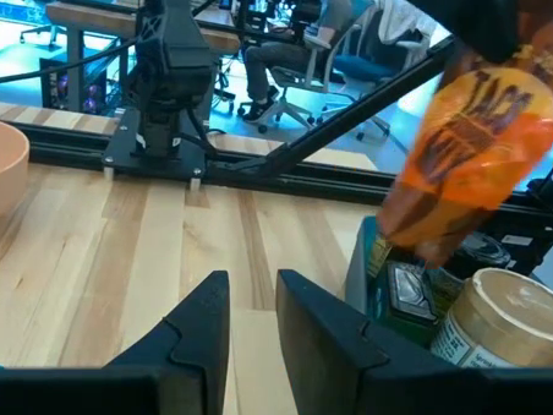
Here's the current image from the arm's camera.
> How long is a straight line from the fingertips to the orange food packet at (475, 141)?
15.1 cm
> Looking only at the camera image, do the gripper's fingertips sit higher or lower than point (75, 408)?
higher
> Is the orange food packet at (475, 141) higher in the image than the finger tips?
yes
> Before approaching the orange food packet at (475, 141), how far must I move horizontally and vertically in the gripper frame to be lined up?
right 11.3 cm; up 2.6 cm
